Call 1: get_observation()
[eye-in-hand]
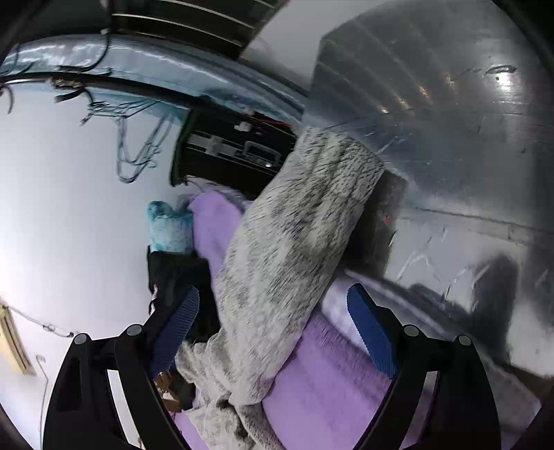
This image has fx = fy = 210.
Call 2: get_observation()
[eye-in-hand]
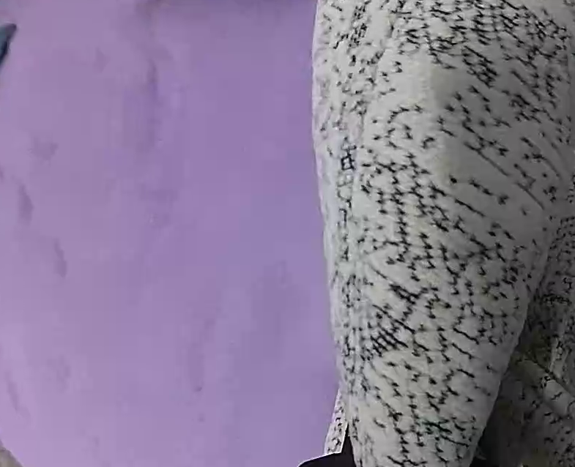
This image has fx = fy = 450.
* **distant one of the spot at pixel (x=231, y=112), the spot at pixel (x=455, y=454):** The spot at pixel (x=231, y=112)
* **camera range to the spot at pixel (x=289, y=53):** 35.5 centimetres
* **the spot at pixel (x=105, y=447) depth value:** 47.3 centimetres
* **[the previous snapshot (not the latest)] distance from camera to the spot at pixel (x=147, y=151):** 100.3 centimetres
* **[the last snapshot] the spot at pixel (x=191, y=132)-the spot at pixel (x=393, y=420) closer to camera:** The spot at pixel (x=393, y=420)
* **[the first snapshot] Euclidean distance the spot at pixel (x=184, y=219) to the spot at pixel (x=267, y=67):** 69.5 centimetres
